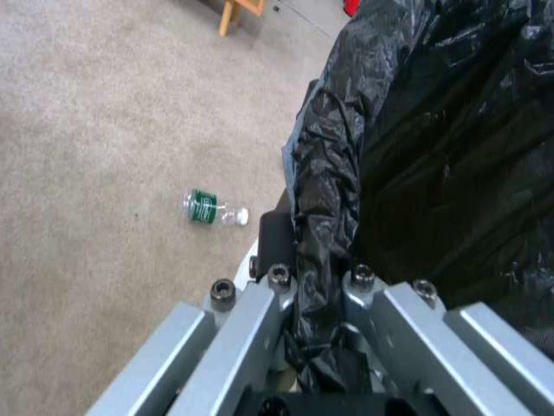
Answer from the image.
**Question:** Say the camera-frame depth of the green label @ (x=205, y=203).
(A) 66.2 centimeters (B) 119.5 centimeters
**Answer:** A

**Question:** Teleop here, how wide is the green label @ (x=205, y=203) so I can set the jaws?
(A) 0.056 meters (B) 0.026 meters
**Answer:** A

